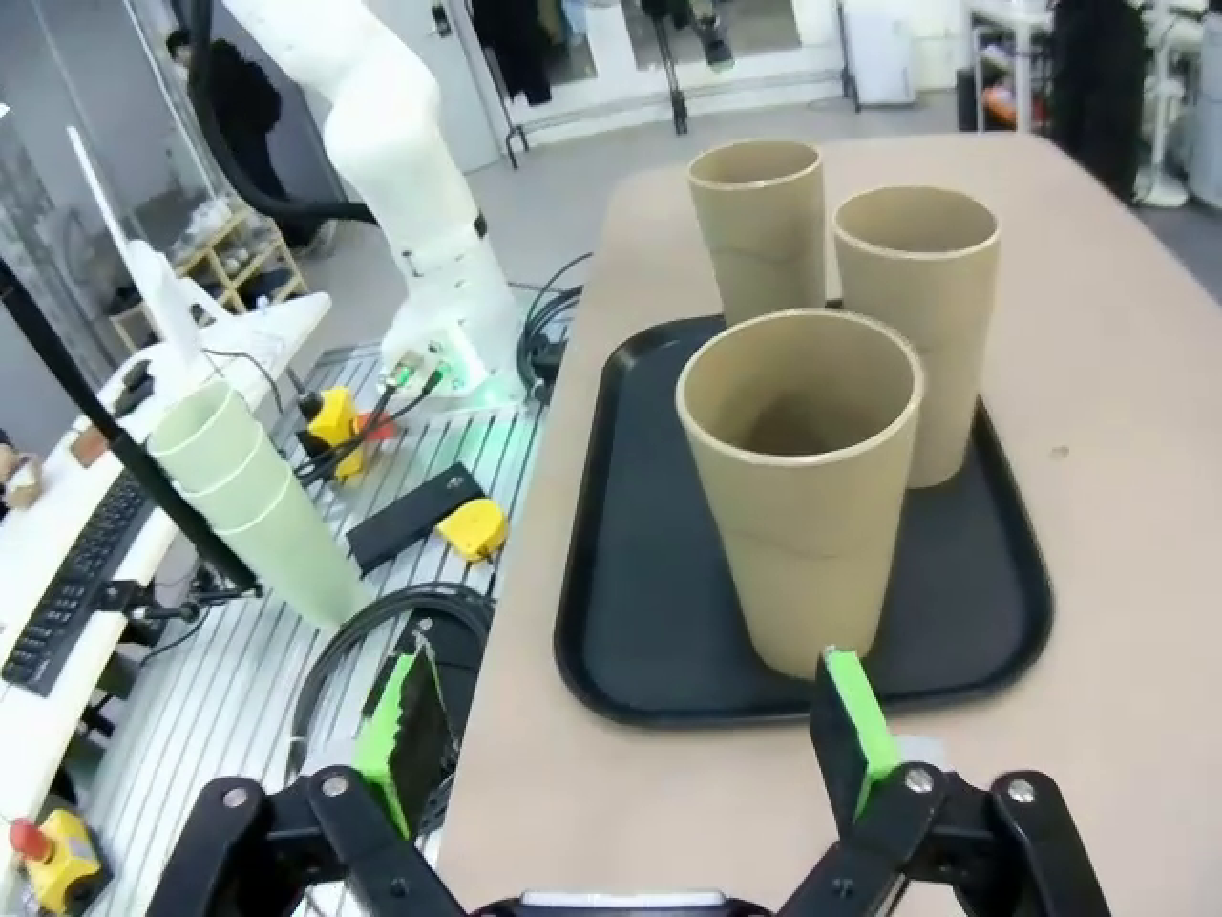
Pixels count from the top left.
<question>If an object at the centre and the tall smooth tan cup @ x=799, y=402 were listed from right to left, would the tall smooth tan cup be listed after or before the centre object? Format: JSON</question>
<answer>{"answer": "before"}</answer>
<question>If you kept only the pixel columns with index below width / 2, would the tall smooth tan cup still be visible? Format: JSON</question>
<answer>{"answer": "no"}</answer>
